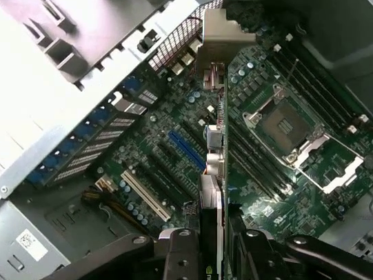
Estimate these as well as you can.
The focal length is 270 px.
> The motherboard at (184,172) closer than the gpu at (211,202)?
No
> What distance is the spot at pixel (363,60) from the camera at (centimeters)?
28.2 centimeters
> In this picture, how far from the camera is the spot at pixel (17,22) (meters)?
0.381 meters
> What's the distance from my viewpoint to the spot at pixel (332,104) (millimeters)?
354 millimeters
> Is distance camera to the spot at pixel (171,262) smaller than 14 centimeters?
Yes
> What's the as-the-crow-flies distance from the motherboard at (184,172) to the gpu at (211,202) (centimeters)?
22.6 centimeters
